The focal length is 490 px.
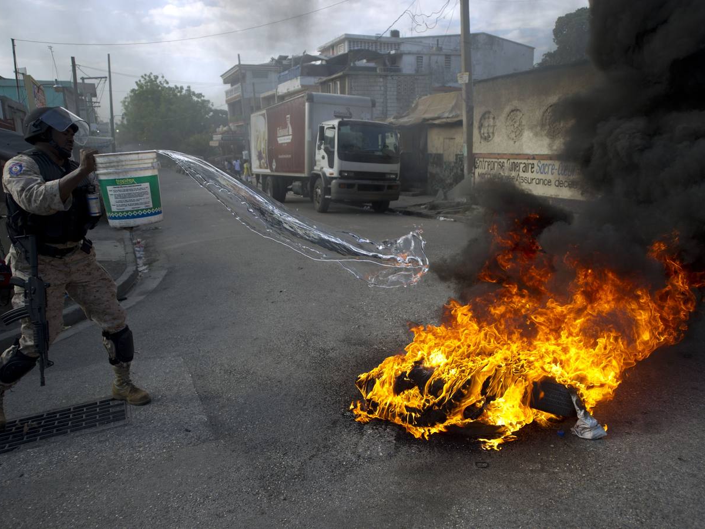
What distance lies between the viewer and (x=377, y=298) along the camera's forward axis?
6.26 metres

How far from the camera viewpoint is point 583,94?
174 inches

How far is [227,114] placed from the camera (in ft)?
224

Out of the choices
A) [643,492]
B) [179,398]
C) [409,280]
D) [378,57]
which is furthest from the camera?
[378,57]

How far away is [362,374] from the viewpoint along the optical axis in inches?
153

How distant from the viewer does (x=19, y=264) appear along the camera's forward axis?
10.8ft

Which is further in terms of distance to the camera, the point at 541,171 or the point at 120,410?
the point at 541,171

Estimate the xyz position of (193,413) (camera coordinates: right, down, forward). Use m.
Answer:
(-1.16, 1.09, 3.57)

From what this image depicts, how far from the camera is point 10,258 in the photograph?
10.9ft

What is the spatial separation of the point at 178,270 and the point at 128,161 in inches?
75.2

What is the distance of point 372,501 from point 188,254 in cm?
785

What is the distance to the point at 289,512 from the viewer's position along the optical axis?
2493mm

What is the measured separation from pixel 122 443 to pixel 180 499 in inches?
32.7

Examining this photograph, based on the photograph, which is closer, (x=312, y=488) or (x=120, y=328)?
(x=312, y=488)

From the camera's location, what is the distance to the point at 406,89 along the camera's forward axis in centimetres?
2810

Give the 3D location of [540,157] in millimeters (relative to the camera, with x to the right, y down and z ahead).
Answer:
(5268, -2999, 13485)

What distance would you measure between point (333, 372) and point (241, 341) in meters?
1.31

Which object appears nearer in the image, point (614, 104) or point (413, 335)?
point (614, 104)

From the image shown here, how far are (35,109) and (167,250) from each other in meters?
7.13

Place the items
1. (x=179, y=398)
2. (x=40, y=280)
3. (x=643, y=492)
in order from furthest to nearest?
(x=179, y=398) > (x=40, y=280) > (x=643, y=492)

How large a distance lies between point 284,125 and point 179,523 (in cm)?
1634

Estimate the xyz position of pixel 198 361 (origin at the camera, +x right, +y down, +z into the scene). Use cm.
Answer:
(-142, 90, 452)

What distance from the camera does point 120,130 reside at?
2966 inches
